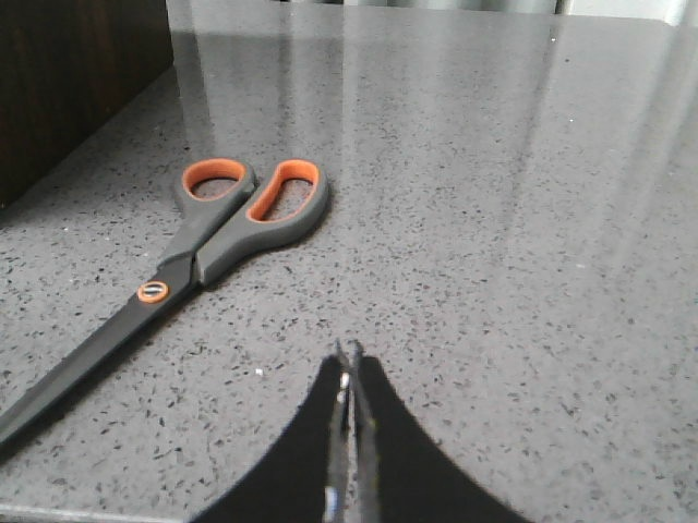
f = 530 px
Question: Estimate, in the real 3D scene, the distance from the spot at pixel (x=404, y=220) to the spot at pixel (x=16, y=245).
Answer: approx 17.0 centimeters

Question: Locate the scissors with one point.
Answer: (x=207, y=233)

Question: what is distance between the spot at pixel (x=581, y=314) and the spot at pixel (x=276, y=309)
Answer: Approximately 11.7 centimeters.

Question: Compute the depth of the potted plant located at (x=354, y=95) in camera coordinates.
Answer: I don't see any potted plant in this image.

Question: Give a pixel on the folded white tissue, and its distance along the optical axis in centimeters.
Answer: I can't see the folded white tissue here.

